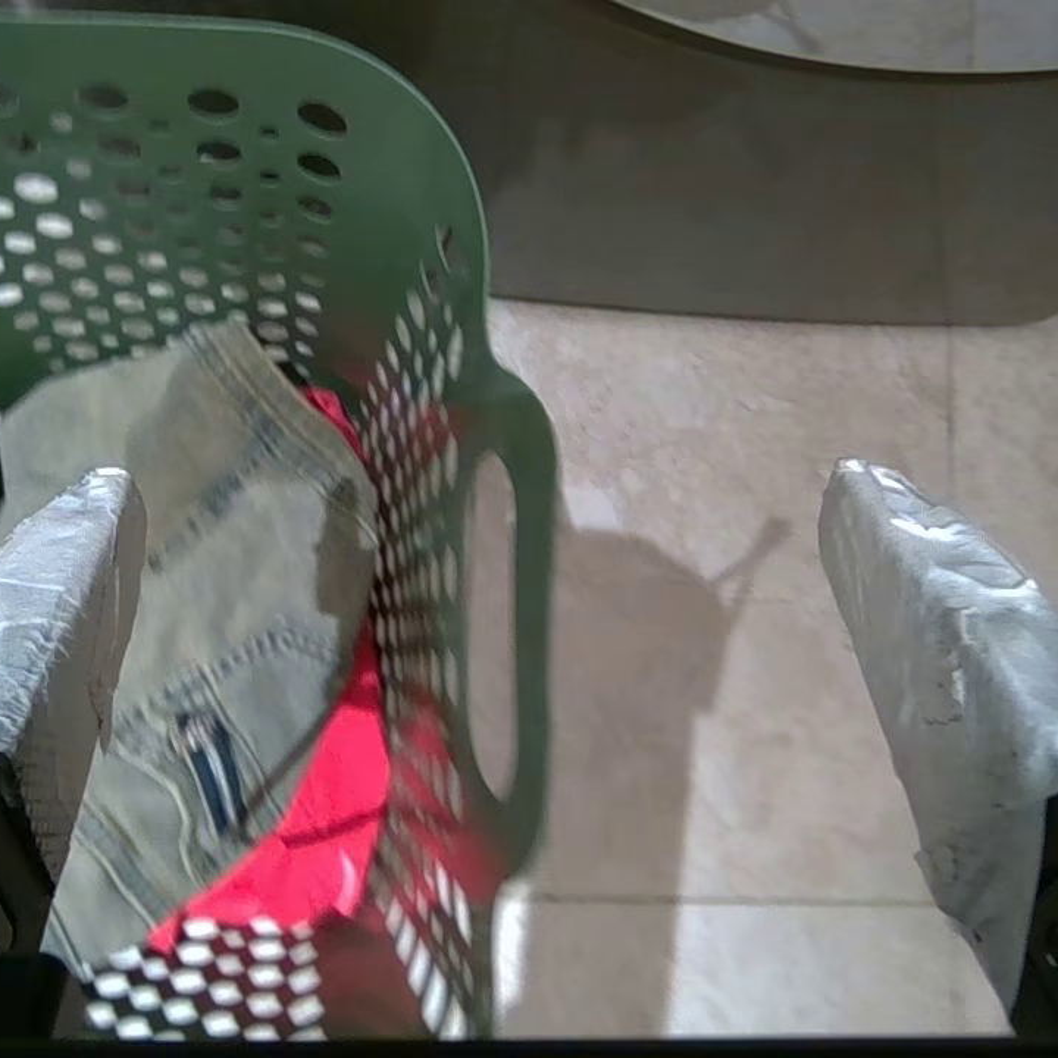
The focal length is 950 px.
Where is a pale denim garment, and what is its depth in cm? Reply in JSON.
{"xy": [241, 465], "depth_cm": 47.2}
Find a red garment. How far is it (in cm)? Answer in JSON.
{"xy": [300, 879], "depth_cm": 48.7}
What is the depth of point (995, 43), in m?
0.350
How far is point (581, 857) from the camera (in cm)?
61.9
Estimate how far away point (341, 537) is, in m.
0.484
